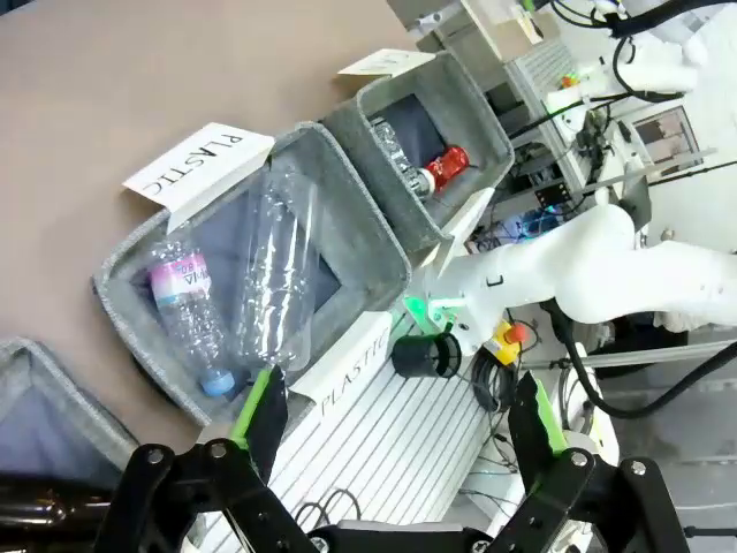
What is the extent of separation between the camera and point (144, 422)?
0.378 metres

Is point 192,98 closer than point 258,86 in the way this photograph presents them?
Yes

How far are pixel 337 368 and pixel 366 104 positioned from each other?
14.33 inches

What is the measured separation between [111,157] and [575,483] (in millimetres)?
496

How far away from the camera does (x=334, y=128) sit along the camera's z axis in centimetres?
49.0

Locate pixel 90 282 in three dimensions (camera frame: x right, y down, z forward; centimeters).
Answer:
(-28.9, 0.0, 36.7)

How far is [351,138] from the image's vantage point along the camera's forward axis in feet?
1.580

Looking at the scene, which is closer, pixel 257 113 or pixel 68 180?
pixel 68 180

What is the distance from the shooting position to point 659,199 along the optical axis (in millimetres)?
2013

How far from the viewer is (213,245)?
1.432 feet

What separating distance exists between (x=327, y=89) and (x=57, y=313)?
1.559ft

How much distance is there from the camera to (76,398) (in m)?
0.303

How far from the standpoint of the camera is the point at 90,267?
369 mm

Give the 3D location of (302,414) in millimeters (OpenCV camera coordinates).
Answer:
(-68, 135, 410)

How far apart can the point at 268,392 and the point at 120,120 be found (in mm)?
439

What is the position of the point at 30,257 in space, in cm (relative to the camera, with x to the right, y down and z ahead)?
(-35.0, -2.6, 33.0)

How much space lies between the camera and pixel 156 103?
42.9cm

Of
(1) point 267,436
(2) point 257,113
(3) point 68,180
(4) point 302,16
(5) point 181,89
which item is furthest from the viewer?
(4) point 302,16

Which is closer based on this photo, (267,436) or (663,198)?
(267,436)

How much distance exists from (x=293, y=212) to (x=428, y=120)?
0.342 meters

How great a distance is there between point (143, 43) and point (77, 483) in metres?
0.526

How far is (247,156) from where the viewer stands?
1.360 ft

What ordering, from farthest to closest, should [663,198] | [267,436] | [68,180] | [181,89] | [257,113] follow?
1. [663,198]
2. [257,113]
3. [181,89]
4. [68,180]
5. [267,436]
